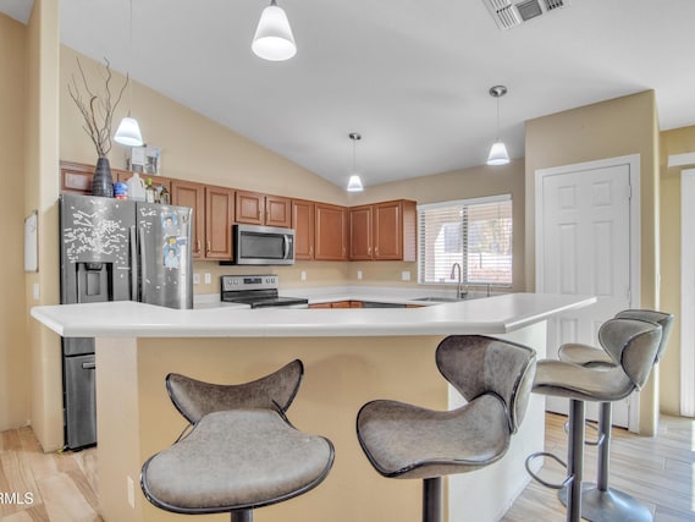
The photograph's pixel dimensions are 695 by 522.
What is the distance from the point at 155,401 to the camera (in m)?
1.38

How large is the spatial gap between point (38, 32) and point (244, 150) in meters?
2.02

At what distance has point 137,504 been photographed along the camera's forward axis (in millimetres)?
1445

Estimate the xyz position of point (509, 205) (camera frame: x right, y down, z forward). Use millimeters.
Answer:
(1721, -583, 4128)

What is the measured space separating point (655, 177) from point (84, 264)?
162 inches

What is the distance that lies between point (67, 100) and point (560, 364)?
158 inches

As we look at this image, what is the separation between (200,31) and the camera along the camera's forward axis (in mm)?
2784

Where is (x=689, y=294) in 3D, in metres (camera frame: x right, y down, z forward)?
(2.85, 0.28, 3.28)

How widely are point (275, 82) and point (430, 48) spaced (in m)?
1.34

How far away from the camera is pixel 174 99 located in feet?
12.4

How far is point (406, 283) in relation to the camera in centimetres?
498

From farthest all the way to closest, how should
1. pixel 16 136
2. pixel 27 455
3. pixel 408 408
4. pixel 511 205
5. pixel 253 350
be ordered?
pixel 511 205
pixel 16 136
pixel 27 455
pixel 253 350
pixel 408 408

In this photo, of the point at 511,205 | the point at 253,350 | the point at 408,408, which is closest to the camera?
the point at 408,408

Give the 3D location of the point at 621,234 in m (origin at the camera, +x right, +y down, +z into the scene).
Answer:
(2.06, -0.20, 2.96)

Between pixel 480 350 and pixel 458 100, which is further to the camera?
pixel 458 100

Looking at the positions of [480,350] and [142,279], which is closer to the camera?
[480,350]

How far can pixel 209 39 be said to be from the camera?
286 centimetres

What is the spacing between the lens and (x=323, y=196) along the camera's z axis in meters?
5.13

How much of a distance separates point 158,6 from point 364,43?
144cm

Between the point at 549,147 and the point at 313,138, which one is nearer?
the point at 549,147

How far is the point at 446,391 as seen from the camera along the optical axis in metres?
1.49

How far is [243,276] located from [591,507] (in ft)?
11.3

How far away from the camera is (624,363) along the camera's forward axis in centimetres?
158
